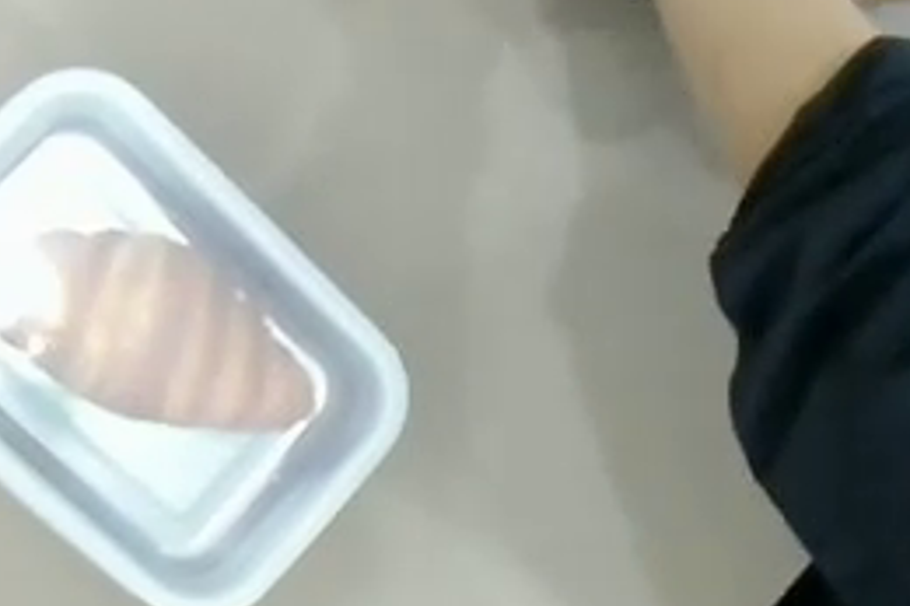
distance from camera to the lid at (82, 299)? around 45 cm
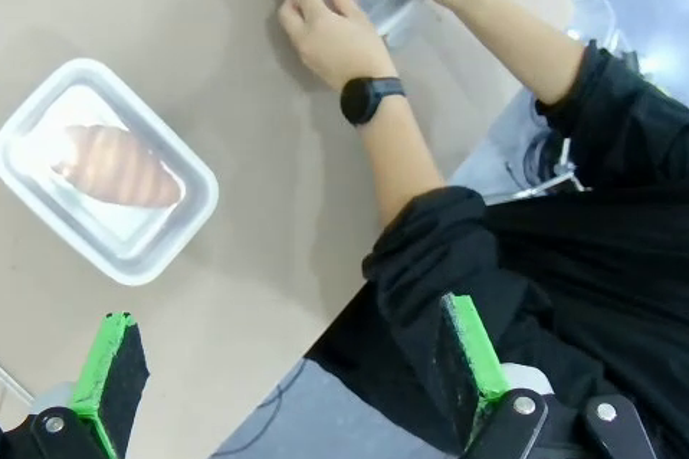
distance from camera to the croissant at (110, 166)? around 45 cm
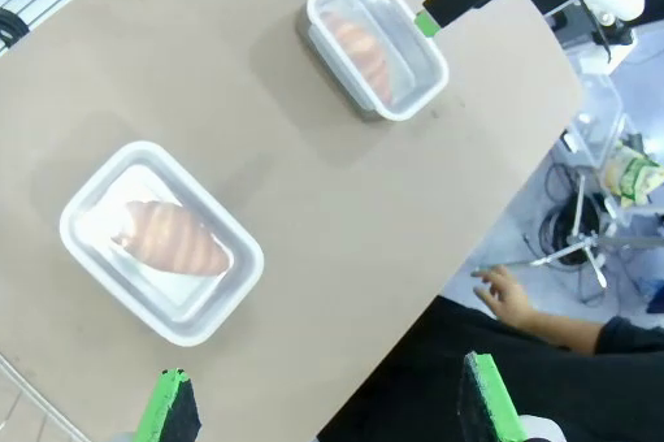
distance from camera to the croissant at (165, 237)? around 45 cm
